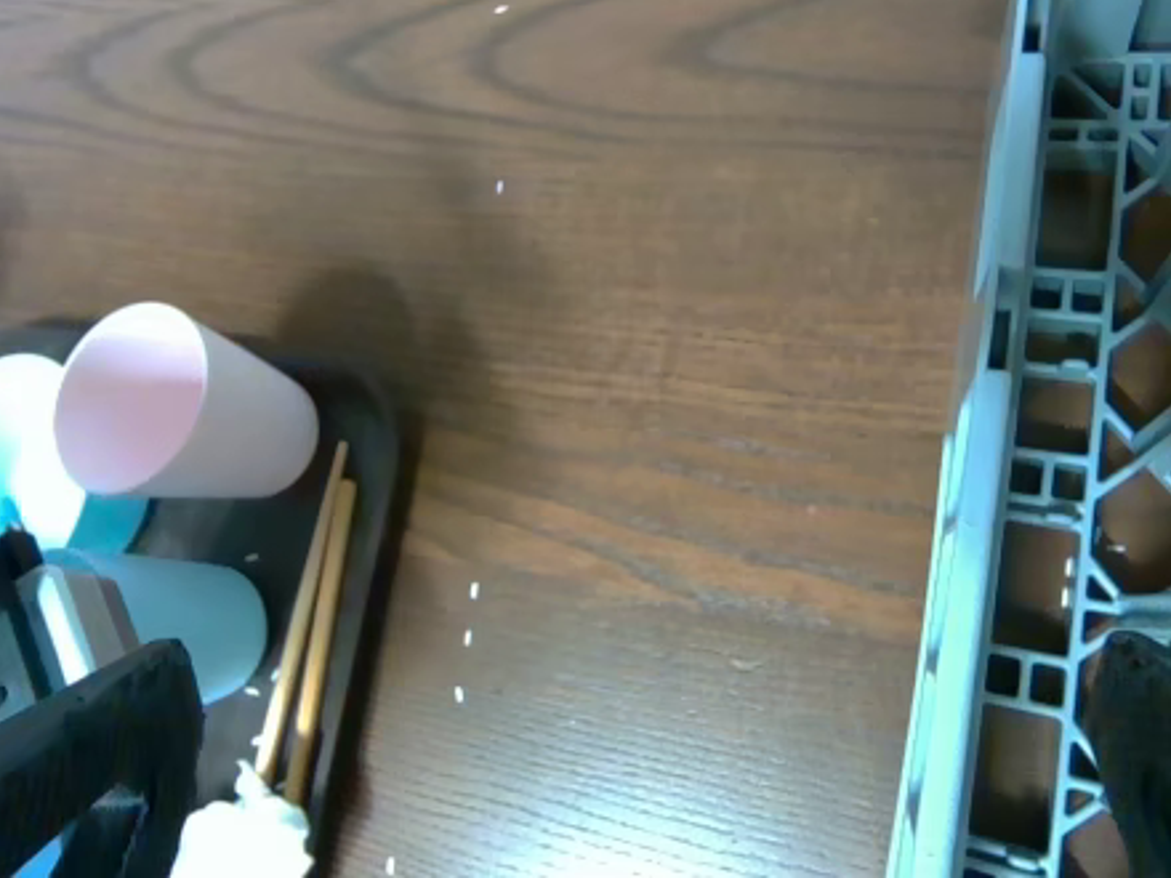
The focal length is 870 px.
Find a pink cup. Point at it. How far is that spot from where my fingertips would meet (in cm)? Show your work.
Where the fingertips would meet: pixel (650, 711), depth ≈ 9.5 cm
Pink cup: pixel (184, 416), depth ≈ 34.1 cm
Forward = object depth − fingertip depth = 34.1 − 9.5 = 24.6 cm
Right of the fingertips ≈ -18.5 cm
Down from the fingertips ≈ -2.6 cm
Straight-line distance = √(forward² + right² + down²) = √(24.6² + (-18.5)² + (-2.6)²) = 30.9 cm
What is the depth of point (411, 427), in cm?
39.1
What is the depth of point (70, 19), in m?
0.539
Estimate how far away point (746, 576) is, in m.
0.331
